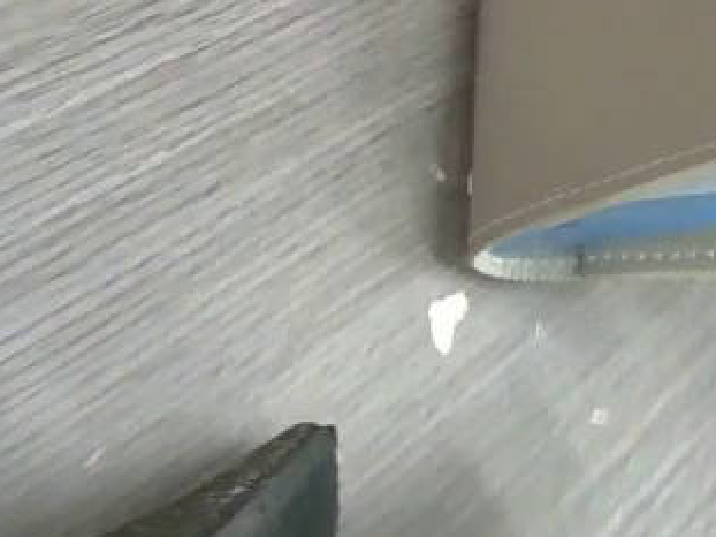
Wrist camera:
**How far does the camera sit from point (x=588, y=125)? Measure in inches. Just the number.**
6.2

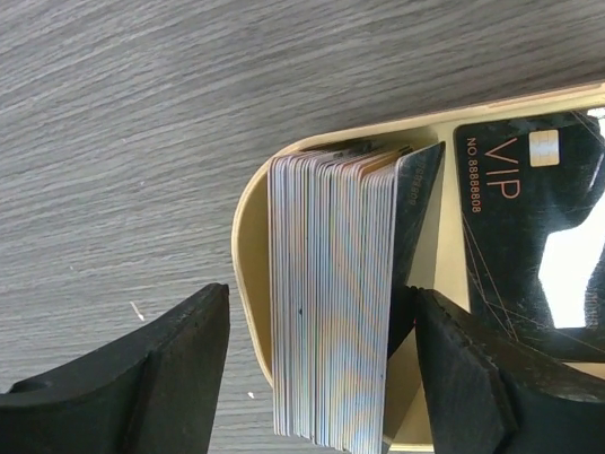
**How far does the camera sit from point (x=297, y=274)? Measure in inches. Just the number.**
5.3

